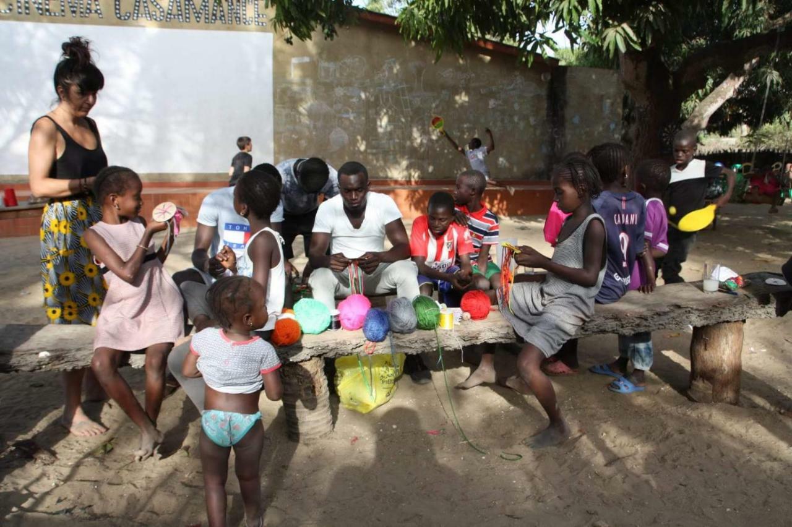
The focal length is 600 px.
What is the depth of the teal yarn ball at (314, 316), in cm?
335.9
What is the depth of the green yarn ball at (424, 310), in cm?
347.1
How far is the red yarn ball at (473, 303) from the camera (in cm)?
361.3
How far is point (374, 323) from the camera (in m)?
3.33
